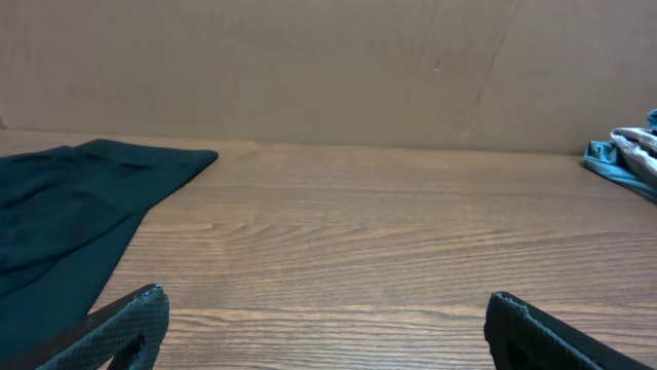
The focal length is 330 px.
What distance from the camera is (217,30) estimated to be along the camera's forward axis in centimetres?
50.2

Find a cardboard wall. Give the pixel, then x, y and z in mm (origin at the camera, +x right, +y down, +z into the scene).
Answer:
(329, 62), at (-2, -202, 543)

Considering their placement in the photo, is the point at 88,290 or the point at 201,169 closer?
the point at 88,290

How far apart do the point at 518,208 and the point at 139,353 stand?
50.8 cm

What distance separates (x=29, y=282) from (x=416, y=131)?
0.575 meters

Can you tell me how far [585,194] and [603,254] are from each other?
0.166 meters

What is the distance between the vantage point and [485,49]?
558mm

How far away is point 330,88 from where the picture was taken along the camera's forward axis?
1.862 feet

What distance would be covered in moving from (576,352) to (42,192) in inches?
20.02

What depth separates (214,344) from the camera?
258mm

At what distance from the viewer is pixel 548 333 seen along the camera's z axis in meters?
0.070

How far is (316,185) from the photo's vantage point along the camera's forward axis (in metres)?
0.483

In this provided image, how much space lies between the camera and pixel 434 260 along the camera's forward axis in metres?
0.365

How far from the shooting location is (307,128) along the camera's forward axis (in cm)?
60.4

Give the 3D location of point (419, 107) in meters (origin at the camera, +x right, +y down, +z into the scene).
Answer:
(0.161, -0.142, 0.602)

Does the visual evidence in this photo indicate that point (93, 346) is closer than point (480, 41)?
Yes

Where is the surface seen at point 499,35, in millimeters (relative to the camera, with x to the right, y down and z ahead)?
(281, -250, 548)

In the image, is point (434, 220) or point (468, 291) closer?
point (468, 291)
